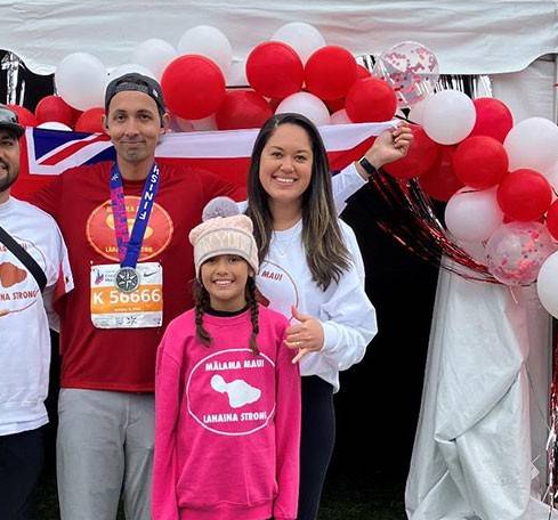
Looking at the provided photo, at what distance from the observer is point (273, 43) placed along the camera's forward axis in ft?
11.9

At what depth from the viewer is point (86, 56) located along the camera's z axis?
3.57 m

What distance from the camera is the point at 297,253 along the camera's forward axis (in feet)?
8.65

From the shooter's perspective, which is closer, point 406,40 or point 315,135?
point 315,135

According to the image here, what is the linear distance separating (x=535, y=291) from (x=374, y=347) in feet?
11.0

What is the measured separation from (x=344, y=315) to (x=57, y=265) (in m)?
0.74

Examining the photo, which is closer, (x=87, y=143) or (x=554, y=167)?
(x=87, y=143)

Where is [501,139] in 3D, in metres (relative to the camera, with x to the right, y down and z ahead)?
(0.75, -0.41, 3.75)

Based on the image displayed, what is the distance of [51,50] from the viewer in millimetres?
3831

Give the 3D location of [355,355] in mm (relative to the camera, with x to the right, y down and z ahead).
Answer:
(178, 223, 2538)

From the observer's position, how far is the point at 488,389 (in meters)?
3.97

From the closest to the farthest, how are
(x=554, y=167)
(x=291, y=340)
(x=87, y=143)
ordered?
(x=291, y=340) → (x=87, y=143) → (x=554, y=167)

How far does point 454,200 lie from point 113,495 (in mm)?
1616

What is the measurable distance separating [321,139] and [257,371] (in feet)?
2.00

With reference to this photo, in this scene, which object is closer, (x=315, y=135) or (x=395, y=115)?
(x=315, y=135)

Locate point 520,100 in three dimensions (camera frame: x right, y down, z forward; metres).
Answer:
(0.90, -0.59, 4.13)

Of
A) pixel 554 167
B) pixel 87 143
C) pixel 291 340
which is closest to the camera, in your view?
pixel 291 340

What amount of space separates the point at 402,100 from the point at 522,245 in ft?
2.11

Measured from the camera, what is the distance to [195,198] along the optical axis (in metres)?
2.81

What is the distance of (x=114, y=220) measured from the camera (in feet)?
9.06

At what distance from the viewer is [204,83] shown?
11.3ft

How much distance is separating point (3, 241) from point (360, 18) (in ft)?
6.10

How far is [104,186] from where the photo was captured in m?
2.81
